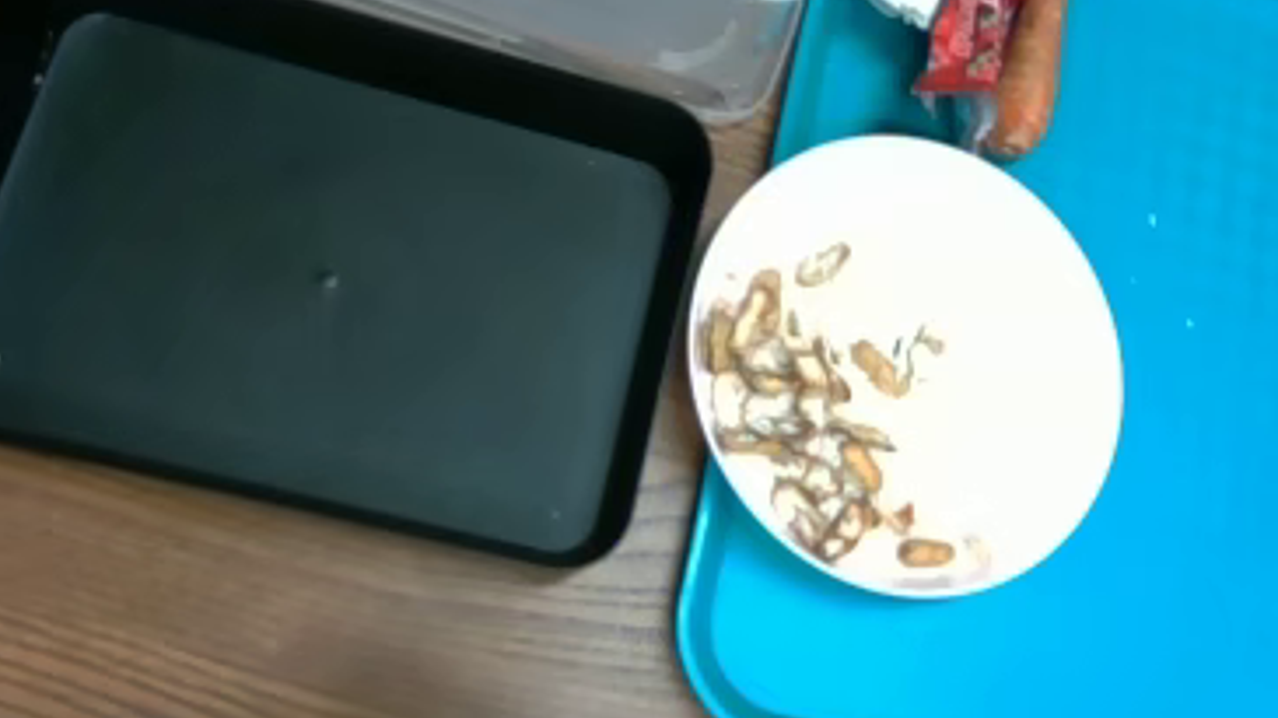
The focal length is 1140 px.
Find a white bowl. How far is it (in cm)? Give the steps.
Position in the image: (971, 267)
Edges: (740, 201), (1069, 530)
Span in the image = sqrt((1069 - 740)**2 + (530 - 201)**2) = 465 px
Actual span ~ 18.6 cm
Depth = focal length * actual span / span in the image = 1140 * 18.6 / 465 = 45.6 cm
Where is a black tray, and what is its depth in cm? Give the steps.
Position in the image: (285, 246)
Edges: (221, 483), (332, 13)
Span in the image = sqrt((332 - 221)**2 + (483 - 13)**2) = 483 px
Actual span ~ 18.7 cm
Depth = focal length * actual span / span in the image = 1140 * 18.7 / 483 = 44.1 cm
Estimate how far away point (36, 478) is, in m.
0.407
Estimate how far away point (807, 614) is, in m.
0.448
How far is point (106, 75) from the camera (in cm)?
44.3
